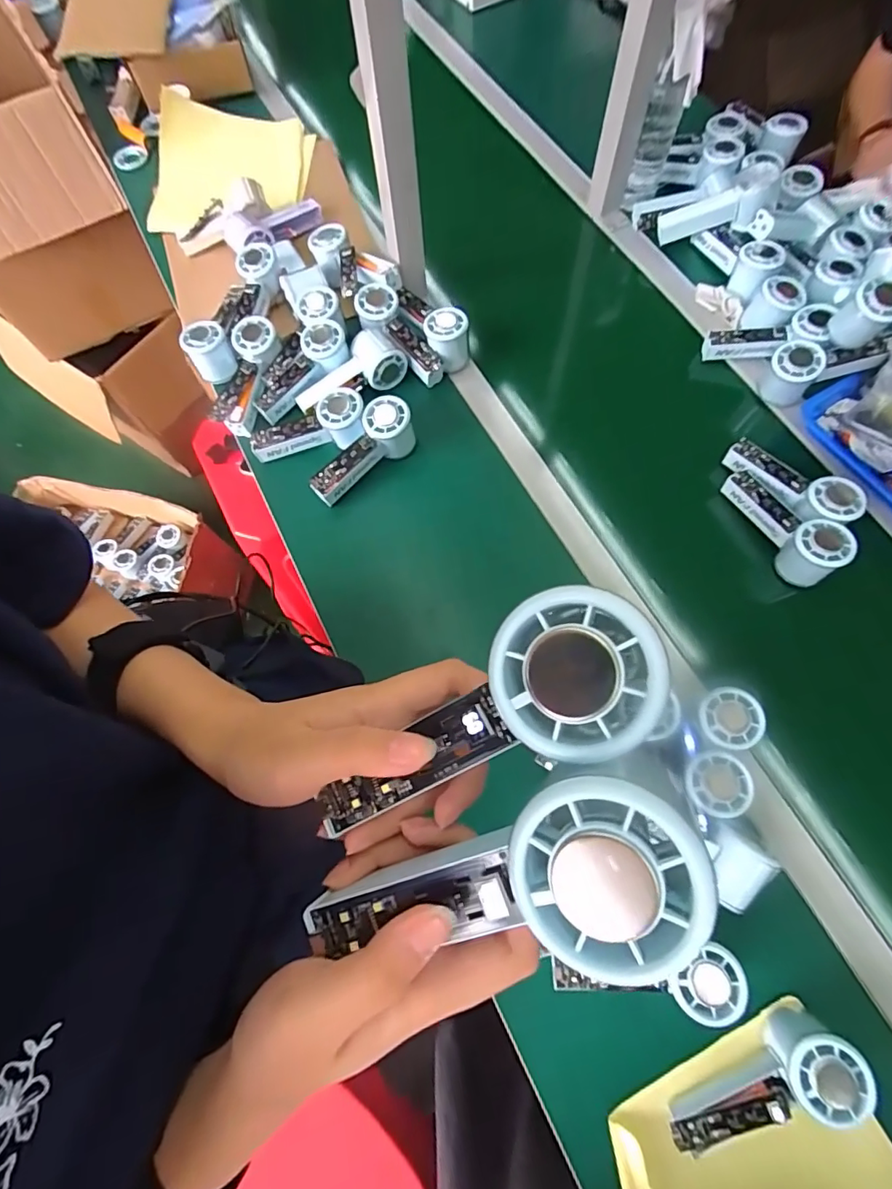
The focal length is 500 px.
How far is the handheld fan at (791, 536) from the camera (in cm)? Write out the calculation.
Opposite edges: (720, 489), (853, 561)
Actual span: about 17.3 cm
Apparent span = sqrt((853 - 720)^2 + (561 - 489)^2) = 151 px
Depth = focal length * actual span / apparent span = 500 * 17.3 / 151 = 57.3 cm
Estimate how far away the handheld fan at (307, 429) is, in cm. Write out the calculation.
Opposite edges: (259, 461), (363, 406)
Actual span: about 15.0 cm
Apparent span = sqrt((363 - 259)^2 + (461 - 406)^2) = 118 px
Depth = focal length * actual span / apparent span = 500 * 15.0 / 118 = 63.6 cm
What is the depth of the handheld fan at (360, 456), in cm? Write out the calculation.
Opposite edges: (406, 403), (327, 506)
Actual span: about 16.0 cm
Apparent span = sqrt((406 - 327)^2 + (506 - 403)^2) = 130 px
Depth = focal length * actual span / apparent span = 500 * 16.0 / 130 = 61.5 cm
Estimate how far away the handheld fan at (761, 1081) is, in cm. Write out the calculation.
Opposite edges: (669, 1112), (874, 1075)
Actual span: about 16.6 cm
Apparent span = sqrt((874 - 669)^2 + (1112 - 1075)^2) = 208 px
Depth = focal length * actual span / apparent span = 500 * 16.6 / 208 = 39.9 cm
